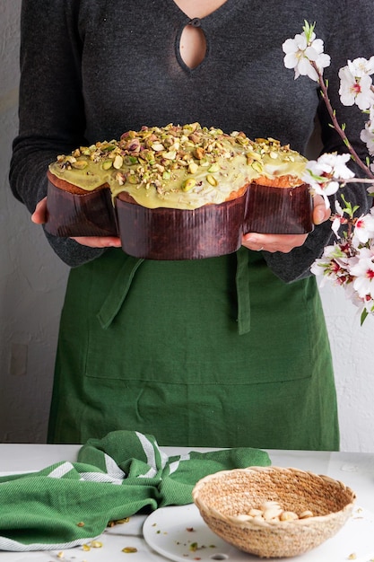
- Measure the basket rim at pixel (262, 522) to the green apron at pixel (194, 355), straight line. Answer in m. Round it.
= 0.6
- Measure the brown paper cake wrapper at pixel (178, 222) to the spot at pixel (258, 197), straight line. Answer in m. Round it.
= 0.1
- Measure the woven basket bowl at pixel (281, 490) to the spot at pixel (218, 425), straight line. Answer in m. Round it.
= 0.4
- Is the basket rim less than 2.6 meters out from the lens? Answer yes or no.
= yes
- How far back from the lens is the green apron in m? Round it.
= 1.8
